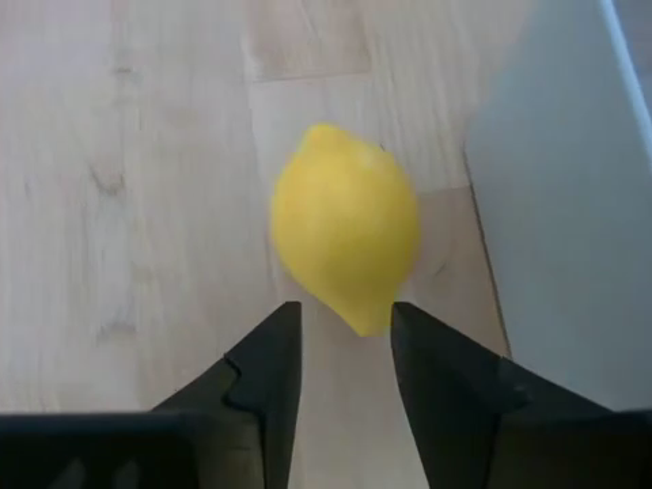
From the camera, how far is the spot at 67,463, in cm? Approximately 3.5cm
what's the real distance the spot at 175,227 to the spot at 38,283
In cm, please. Approximately 4.8cm
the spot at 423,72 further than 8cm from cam Yes
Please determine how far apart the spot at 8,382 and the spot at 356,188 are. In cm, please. Approximately 12.5cm
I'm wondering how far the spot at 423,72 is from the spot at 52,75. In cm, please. Approximately 13.5cm
